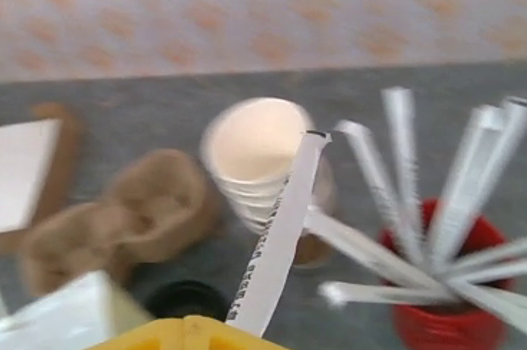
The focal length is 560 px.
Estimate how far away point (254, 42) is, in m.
0.747
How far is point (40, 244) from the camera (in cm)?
62.5
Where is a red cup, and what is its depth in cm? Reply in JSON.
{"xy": [458, 336], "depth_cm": 40.6}
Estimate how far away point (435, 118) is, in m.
0.628
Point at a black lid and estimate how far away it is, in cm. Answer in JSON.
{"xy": [187, 297], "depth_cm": 55.0}
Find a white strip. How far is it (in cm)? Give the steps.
Pixel: (356, 132)
Opposite edges: (348, 120), (421, 265)
Size in pixels = √((421 − 348)² + (265 − 120)²) = 162 px
True size ≈ 13.3 cm
Distance = focal length × true size / size in pixels = 560 × 13.3 / 162 = 46.0 cm
